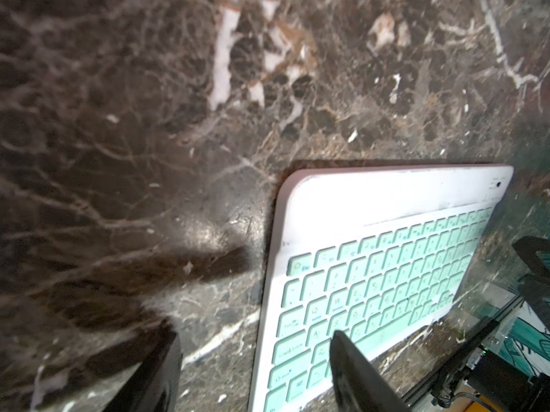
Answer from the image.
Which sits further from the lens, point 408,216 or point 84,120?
point 408,216
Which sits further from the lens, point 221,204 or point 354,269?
point 354,269
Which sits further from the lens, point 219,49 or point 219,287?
point 219,287
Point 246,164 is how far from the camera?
0.091 m
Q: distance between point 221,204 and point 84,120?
0.047 m
